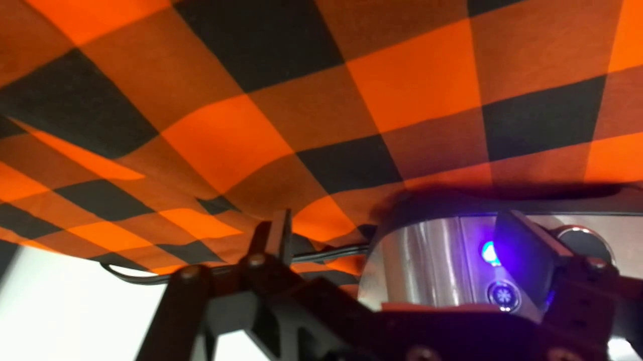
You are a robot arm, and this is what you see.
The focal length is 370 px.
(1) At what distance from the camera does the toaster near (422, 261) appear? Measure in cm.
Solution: ~17.6 centimeters
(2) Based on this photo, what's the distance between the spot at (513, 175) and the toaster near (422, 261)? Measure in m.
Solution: ~0.059 meters
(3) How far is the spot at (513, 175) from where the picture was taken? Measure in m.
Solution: ~0.172 meters
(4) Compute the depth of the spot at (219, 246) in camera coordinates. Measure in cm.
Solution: ~26.8 centimeters
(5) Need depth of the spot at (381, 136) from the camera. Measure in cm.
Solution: ~15.3 centimeters
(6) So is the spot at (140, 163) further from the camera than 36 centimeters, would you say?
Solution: no
